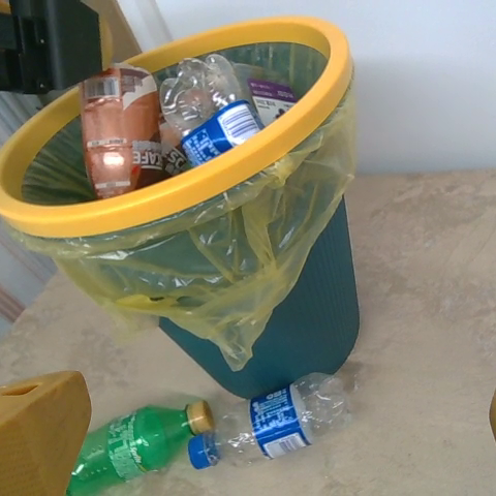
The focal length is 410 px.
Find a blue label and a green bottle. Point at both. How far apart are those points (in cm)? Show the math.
Blue label: pixel (278, 419), depth ≈ 36.0 cm
Green bottle: pixel (129, 450), depth ≈ 37.9 cm
Offset across the image ≈ 14.5 cm
Depth offset = 37.9 − 36.0 = 1.9 cm
Straight-line distance = √(offset across the image² + depth offset²) = √(14.5² + 1.9²) = 14.6 cm
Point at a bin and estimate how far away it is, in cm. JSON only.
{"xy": [218, 176], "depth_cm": 20.5}
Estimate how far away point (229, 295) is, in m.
0.25
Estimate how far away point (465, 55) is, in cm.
51.4
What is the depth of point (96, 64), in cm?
27.8
